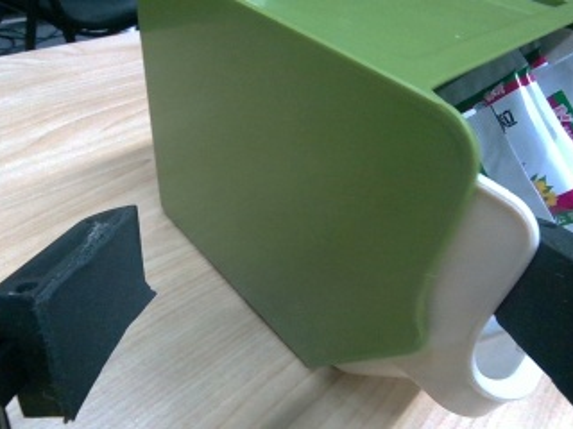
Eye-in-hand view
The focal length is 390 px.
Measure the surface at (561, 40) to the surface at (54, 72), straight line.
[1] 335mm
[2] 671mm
1
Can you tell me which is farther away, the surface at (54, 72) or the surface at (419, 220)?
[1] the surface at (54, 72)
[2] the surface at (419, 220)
1
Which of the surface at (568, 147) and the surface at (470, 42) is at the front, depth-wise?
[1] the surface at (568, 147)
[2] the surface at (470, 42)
2
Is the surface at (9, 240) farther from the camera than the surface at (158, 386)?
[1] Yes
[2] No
1
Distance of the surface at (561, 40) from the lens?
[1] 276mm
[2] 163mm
2
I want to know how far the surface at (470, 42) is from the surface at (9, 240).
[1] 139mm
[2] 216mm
2
